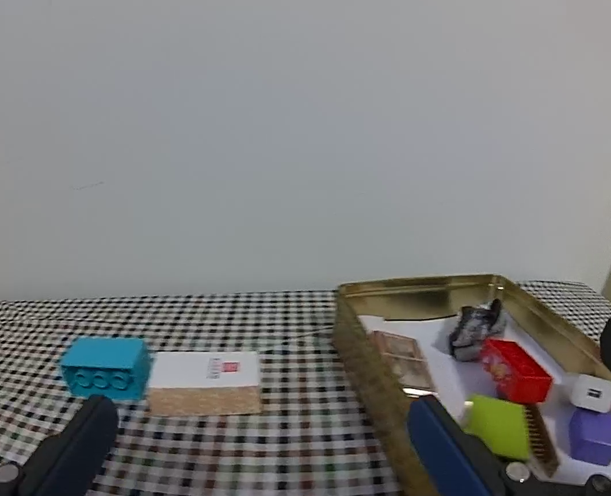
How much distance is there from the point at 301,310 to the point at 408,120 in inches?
9.65

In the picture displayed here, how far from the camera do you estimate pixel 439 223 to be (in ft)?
1.370

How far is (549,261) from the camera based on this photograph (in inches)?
18.26

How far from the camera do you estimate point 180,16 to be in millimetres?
299

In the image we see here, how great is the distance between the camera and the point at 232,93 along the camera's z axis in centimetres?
33.8

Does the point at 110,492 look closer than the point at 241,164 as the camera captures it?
Yes

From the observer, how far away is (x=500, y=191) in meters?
0.411

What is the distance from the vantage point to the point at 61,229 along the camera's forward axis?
1.170 feet

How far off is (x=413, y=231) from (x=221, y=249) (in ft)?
0.753

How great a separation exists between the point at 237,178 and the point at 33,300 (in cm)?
33.0

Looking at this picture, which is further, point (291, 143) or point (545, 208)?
point (545, 208)

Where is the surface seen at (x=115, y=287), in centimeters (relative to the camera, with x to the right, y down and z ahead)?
(-23.5, 4.5, 39.2)

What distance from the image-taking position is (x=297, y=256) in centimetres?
40.9

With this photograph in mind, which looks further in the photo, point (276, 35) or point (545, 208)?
point (545, 208)

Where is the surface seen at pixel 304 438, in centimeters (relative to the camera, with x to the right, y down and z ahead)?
(0.1, 12.6, 21.0)

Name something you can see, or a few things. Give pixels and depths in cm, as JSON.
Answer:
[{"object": "gold rectangular metal tin", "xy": [378, 393], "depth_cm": 21.2}, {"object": "desk", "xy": [213, 480], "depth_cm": 17.3}, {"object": "turquoise plastic building brick", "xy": [106, 368], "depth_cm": 22.1}]

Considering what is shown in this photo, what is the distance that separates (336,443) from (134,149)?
34.3cm

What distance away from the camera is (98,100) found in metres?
0.317
